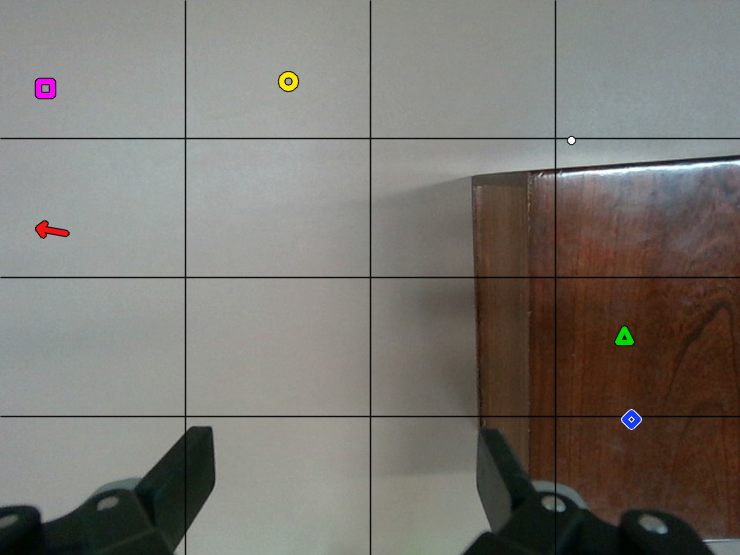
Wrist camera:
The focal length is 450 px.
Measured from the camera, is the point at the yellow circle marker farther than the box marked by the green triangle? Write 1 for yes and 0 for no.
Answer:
1
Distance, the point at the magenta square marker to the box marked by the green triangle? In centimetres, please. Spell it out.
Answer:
Sixty-eight centimetres
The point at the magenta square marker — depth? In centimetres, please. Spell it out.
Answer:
Fifty-three centimetres
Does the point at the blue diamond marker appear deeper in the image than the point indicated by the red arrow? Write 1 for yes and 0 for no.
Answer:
0
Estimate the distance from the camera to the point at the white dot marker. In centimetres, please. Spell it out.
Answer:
Fifty-four centimetres
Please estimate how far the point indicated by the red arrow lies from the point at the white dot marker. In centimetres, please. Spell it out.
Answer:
Sixty-eight centimetres
